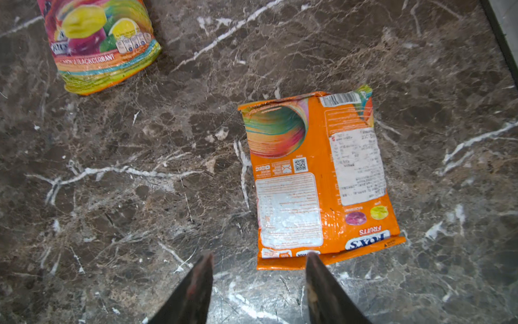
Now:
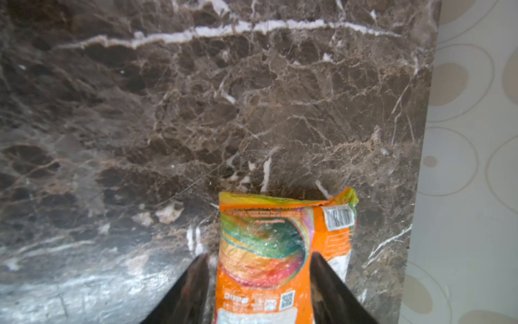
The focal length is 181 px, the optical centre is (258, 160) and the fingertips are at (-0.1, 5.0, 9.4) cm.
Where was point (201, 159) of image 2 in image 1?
[233, 100]
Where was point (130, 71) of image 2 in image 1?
[194, 70]
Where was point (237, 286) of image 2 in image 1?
[260, 159]
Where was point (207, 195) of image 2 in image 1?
[240, 120]
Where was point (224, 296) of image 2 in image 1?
[255, 170]
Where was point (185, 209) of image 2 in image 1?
[230, 130]
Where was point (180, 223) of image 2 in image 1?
[228, 139]
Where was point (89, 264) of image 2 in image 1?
[190, 164]
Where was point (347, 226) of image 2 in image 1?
[348, 103]
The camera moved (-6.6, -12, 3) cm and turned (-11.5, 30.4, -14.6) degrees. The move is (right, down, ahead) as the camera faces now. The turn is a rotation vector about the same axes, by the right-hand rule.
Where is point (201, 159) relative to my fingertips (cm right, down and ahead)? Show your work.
In image 1: (233, 100)
Lens distortion: small
Corrected for the turn = (233, 100) rotated by (11.5, -30.4, 14.6) degrees = (137, 13)
Shift in y = 13 - 159 = -146 px
Pixels from centre = 13 - 160 = -147 px
Depth = (focal length * move down - pixels from centre * move ahead) / shift = (181 * (-12) - (-147) * 3) / (-146) = (-2172 - (-441)) / (-146) = -1731 / (-146) = 11.9 cm
Right of the camera = (x - centre x) * depth / focal length = (201 - 258) * 11.9 / 181 = -3.7 cm
Down from the camera = (y - centre y) * depth / focal length = (159 - 160) * 11.9 / 181 = -0.1 cm
Offset = (right, down, depth) - fingertips = (-3.7, -0.1, 11.9) - (-0.1, 5.0, 9.4) = (-3.6, -5.1, 2.5) cm
Between the fingers? no
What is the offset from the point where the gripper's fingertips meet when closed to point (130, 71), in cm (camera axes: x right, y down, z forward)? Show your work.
In image 1: (194, 70)
Lens distortion: small
Corrected for the turn = (194, 70) rotated by (11.5, -30.4, 14.6) degrees = (70, -79)
Shift in y = -79 - 71 = -150 px
Pixels from centre = -79 - 160 = -239 px
Depth = (focal length * move down - pixels from centre * move ahead) / shift = (181 * (-12) - (-239) * 3) / (-150) = (-2172 - (-717)) / (-150) = -1455 / (-150) = 9.7 cm
Right of the camera ~ -6.8 cm
Down from the camera ~ -4.4 cm
Offset = (right, down, depth) - fingertips = (-6.8, -4.4, 9.7) - (-0.1, 5.0, 9.4) = (-6.7, -9.4, 0.3) cm
Between the fingers? no
